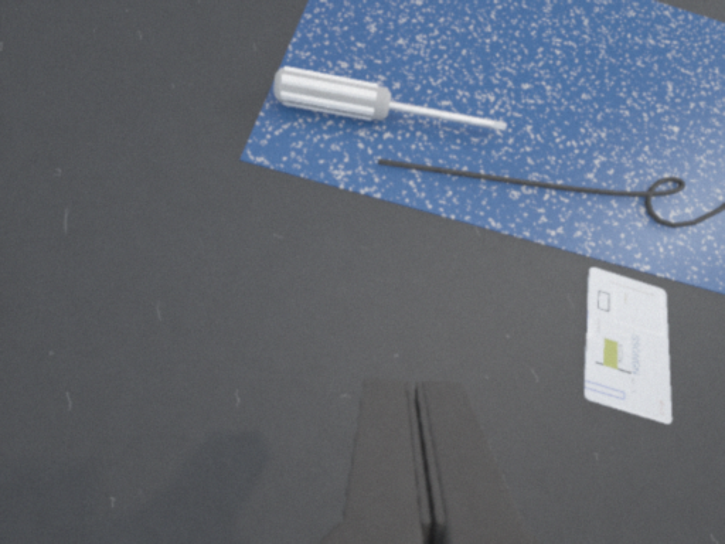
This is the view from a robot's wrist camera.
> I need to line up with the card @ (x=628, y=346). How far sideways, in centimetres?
right: 14.7
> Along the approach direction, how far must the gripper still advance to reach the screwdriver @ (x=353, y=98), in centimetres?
19.9
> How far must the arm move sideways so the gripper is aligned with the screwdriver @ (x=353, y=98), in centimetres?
left: 2.5
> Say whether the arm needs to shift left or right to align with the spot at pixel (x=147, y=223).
left
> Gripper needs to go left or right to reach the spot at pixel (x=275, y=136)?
left
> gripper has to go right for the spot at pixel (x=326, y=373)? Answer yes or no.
No
